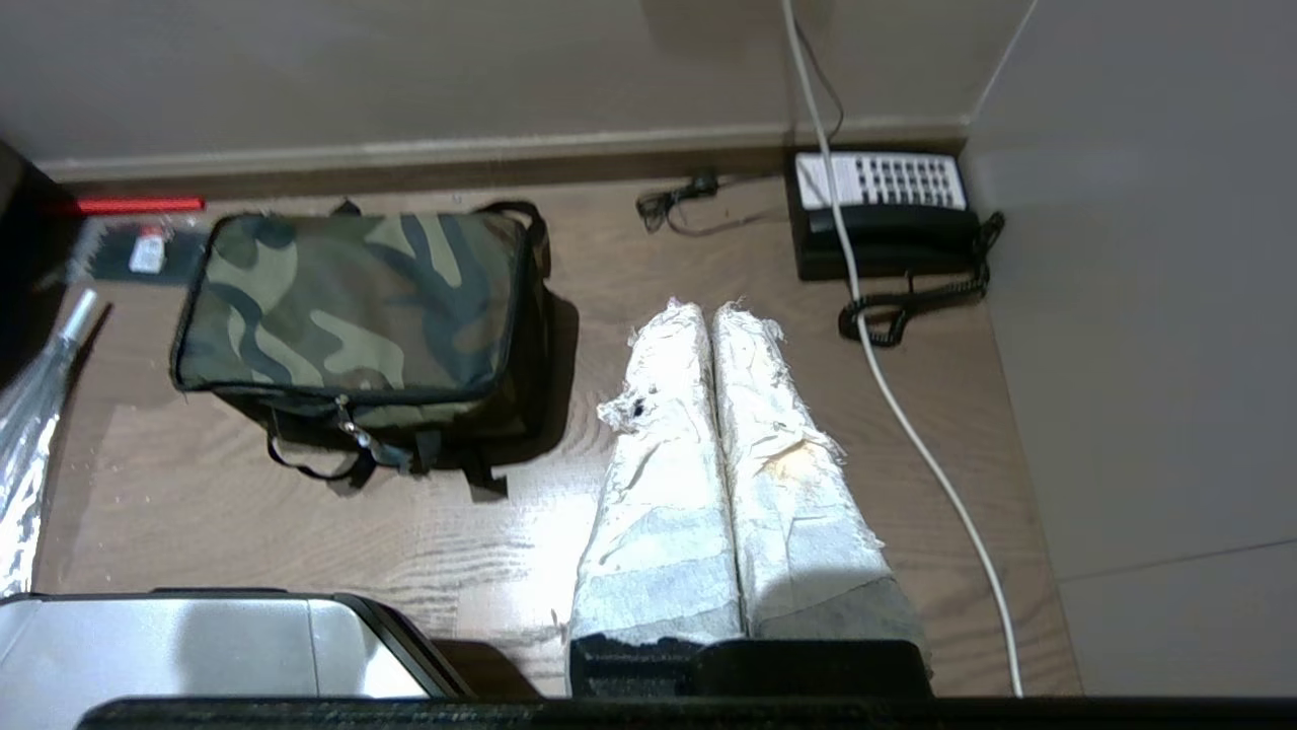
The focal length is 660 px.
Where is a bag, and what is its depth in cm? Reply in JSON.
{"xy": [362, 331], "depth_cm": 60.4}
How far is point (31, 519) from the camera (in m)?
0.718
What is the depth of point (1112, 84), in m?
0.540
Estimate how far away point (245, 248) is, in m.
0.637
